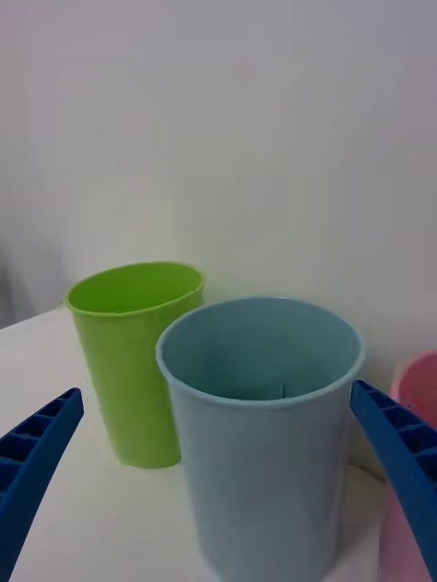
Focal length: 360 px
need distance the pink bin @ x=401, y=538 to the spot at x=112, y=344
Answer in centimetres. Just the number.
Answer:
29
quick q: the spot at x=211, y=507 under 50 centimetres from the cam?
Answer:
Yes.
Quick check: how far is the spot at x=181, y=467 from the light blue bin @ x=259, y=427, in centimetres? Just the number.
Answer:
26
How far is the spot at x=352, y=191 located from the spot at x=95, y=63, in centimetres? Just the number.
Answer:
45
